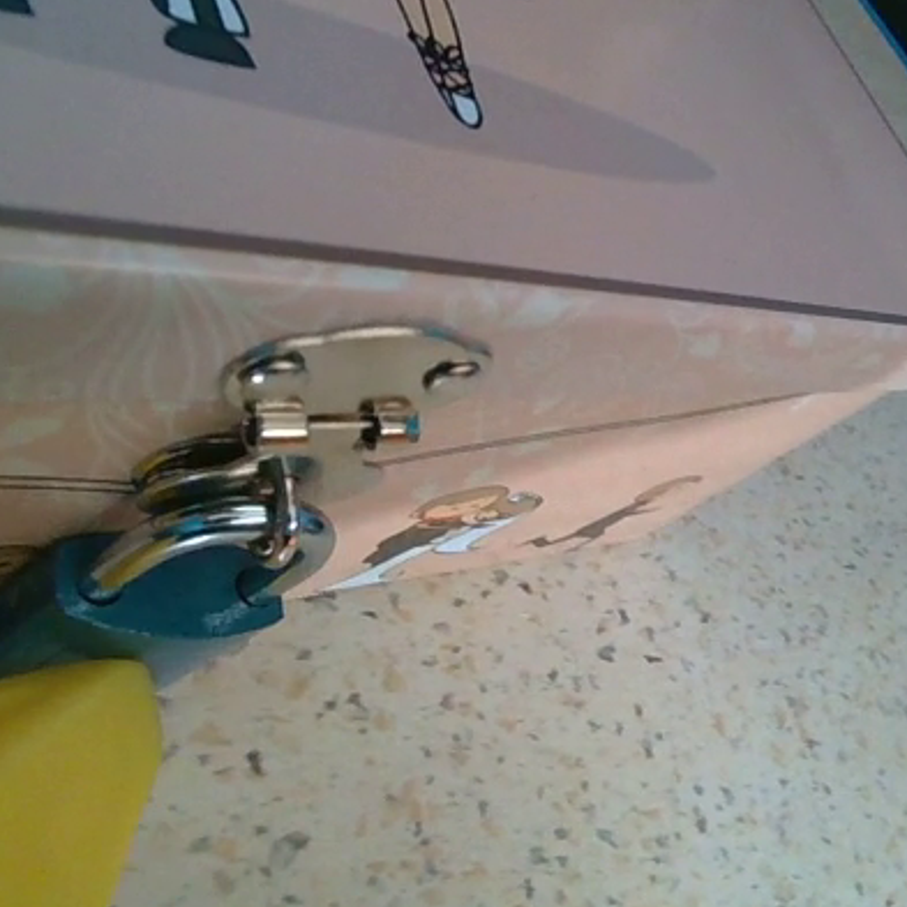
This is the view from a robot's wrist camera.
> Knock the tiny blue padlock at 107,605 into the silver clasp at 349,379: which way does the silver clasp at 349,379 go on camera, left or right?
Right
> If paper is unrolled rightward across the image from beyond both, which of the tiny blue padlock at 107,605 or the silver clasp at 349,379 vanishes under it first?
The tiny blue padlock
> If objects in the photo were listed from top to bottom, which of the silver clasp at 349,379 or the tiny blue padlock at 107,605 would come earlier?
The silver clasp
